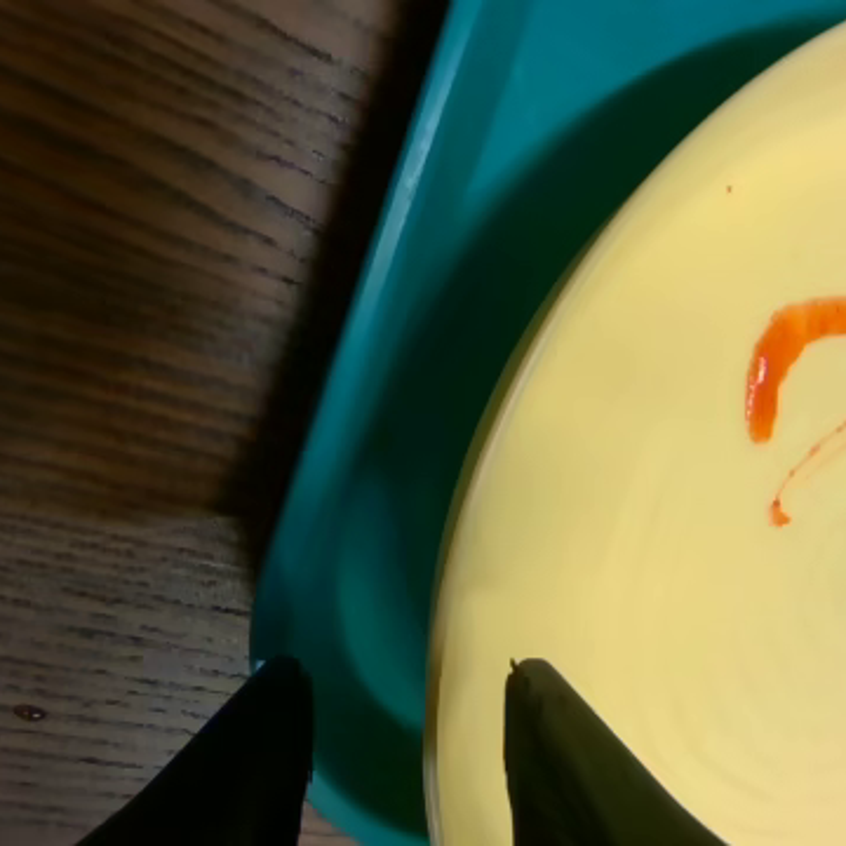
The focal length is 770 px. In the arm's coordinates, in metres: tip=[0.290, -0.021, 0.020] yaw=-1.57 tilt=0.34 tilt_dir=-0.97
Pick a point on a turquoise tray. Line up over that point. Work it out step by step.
Turquoise tray: at (576, 83)
Spot straight below the gripper: (356, 597)
Gap right in the picture ≈ 0.032 m
Gap up in the picture ≈ 0.076 m
Picture right, in the arm's axes = (cos(yaw), sin(yaw)) = (cos(-1.57), sin(-1.57)) = (0.001, -1.000)
Picture up, in the arm's axes = (-sin(yaw), cos(yaw)) = (1.000, 0.001)
Move = gap right × picture right + gap up × picture up = 0.032 × (0.001, -1.000) + 0.076 × (1.000, 0.001) = (0.076, -0.032) m
Target = tip + move = (0.290, -0.021) + (0.076, -0.032) = (0.366, -0.053) m
Length of the move = √(0.076² + (-0.032)²) = 0.082 m
Lined up before moving (within 0.02 m)? 0.082 ≥ 0.02, so no
